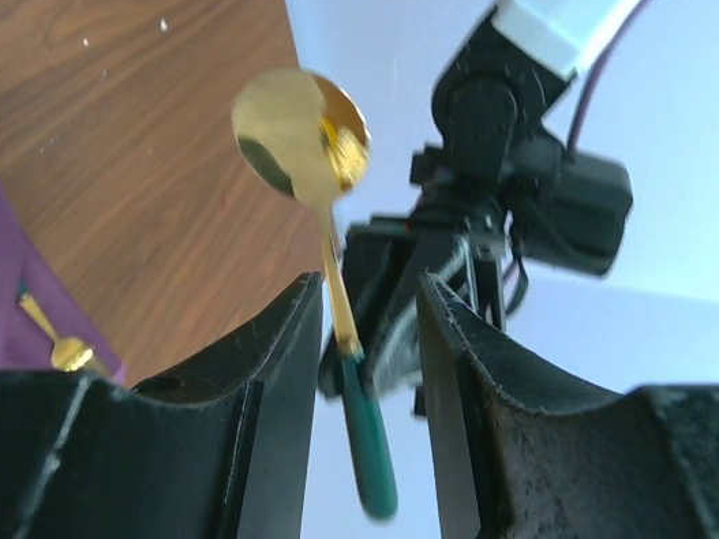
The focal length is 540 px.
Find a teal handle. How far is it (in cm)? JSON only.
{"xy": [369, 444], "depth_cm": 19.9}
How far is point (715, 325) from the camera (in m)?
0.78
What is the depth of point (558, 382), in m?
0.07
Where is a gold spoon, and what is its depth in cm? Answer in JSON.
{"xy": [71, 354], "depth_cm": 37.8}
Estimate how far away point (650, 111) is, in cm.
64.4
